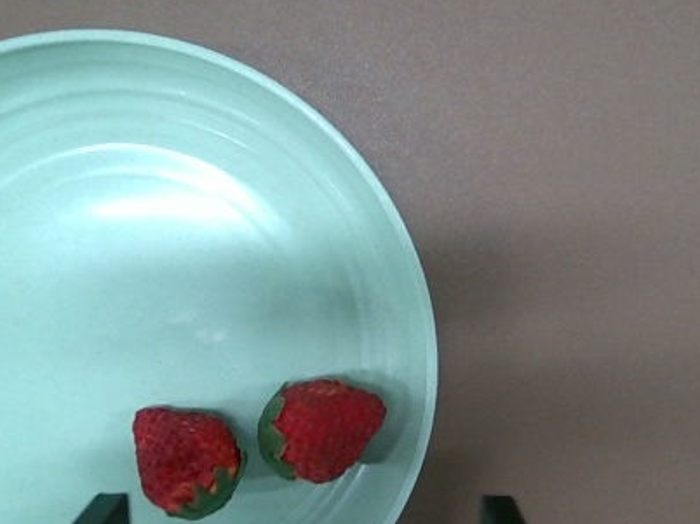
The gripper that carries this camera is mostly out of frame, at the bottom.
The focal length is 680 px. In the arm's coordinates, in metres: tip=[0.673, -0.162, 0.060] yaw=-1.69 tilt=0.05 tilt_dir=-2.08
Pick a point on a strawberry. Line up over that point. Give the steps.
Strawberry: pixel (317, 423)
Spot straight below the gripper: (308, 459)
Offset right in the image: about 0.003 m
Offset up in the image: about 0.009 m
Image right, in the arm's axes = (cos(yaw), sin(yaw)) = (cos(-1.69), sin(-1.69)) = (-0.119, -0.993)
Image up, in the arm's axes = (-sin(yaw), cos(yaw)) = (0.993, -0.119)
Move = offset right * image right + offset up * image up = 0.003 * (-0.119, -0.993) + 0.009 * (0.993, -0.119) = (0.009, -0.004) m
Target = tip + move = (0.673, -0.162) + (0.009, -0.004) = (0.682, -0.166) m
Distance to move = sqrt(0.009^2 + (-0.004)^2) = 0.010 m
Lined up to begin with (within 0.02 m)? 0.010 < 0.02, so yes
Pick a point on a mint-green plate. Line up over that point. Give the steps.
Mint-green plate: pixel (77, 228)
Spot straight below the gripper: (308, 459)
Offset right in the image: about -0.071 m
Offset up in the image: about 0.068 m
Image right, in the arm's axes = (cos(yaw), sin(yaw)) = (cos(-1.69), sin(-1.69)) = (-0.119, -0.993)
Image up, in the arm's axes = (-sin(yaw), cos(yaw)) = (0.993, -0.119)
Move = offset right * image right + offset up * image up = -0.071 * (-0.119, -0.993) + 0.068 * (0.993, -0.119) = (0.076, 0.062) m
Target = tip + move = (0.673, -0.162) + (0.076, 0.062) = (0.749, -0.100) m
Distance to move = sqrt(0.076^2 + 0.062^2) = 0.098 m
Lined up to begin with (within 0.02 m)? 0.098 >= 0.02, so no
